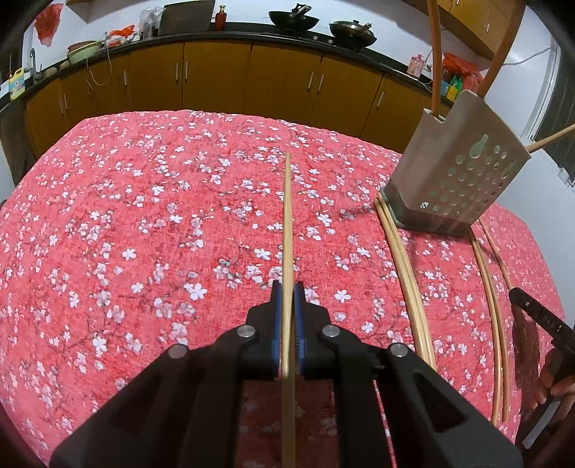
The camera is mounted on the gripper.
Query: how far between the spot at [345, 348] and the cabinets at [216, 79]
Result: 132.9 cm
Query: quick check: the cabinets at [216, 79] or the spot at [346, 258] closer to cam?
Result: The spot at [346, 258]
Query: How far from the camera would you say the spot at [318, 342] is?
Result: 7.5 cm
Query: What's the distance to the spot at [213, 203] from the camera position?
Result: 16.4 cm
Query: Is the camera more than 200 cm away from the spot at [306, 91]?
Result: Nope
